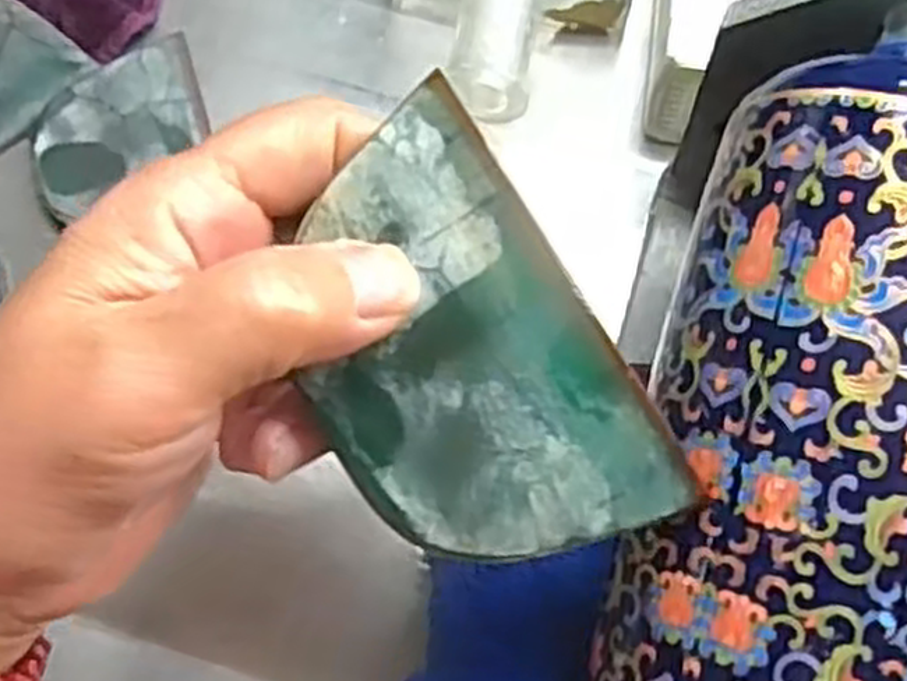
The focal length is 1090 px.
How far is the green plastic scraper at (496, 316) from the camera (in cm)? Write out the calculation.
Edges: (409, 92), (677, 515)
Actual size ≈ 9.9 cm
Size in pixels = √((677 − 409)² + (515 − 92)²) = 501 px
Distance from the camera = focal length × actual size ÷ size in pixels = 1090 × 9.9 ÷ 501 = 21.5 cm
